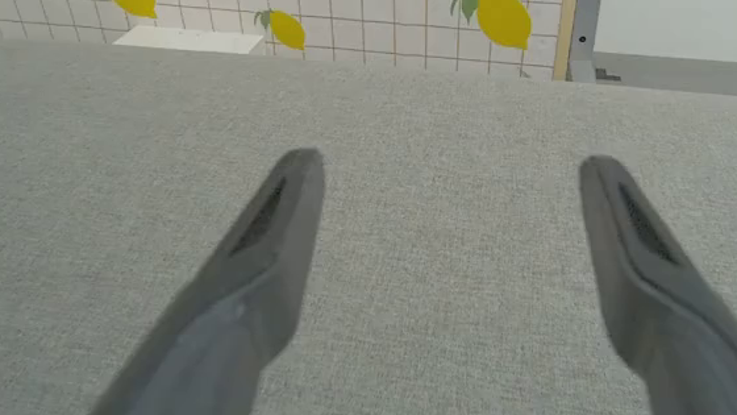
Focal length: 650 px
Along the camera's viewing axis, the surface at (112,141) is 376 millimeters out.
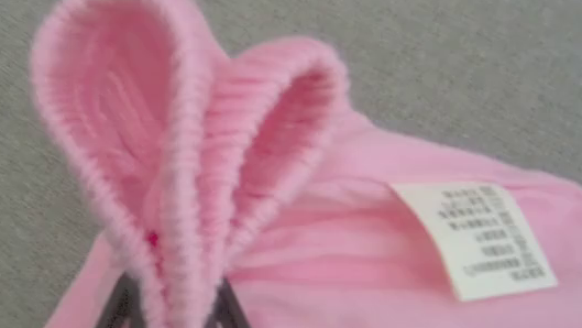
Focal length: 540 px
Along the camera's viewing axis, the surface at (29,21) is 196 millimeters out.
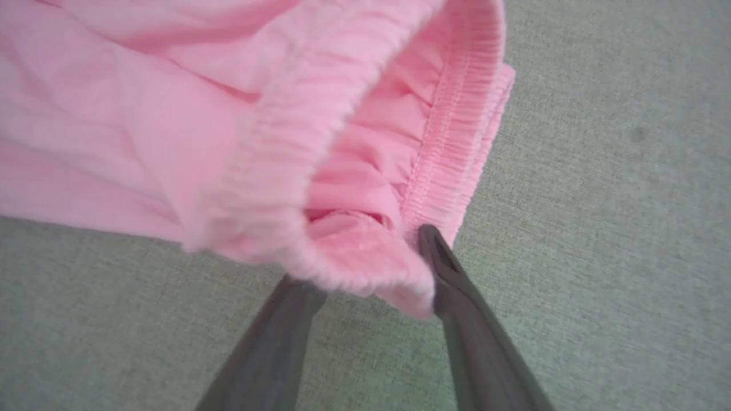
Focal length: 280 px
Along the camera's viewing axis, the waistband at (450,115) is 109 millimeters out.
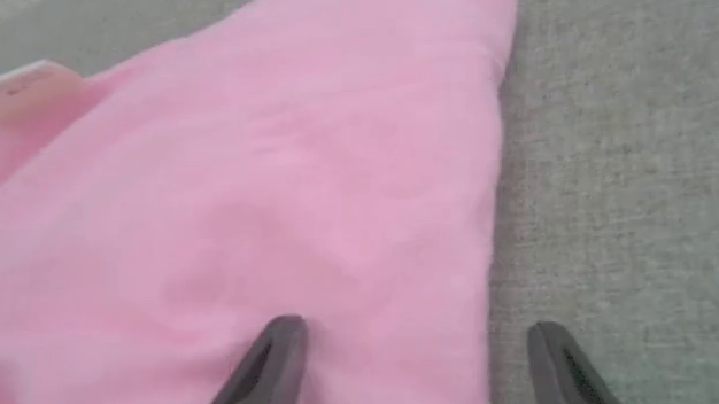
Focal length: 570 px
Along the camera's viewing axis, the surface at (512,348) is 103 millimeters out.
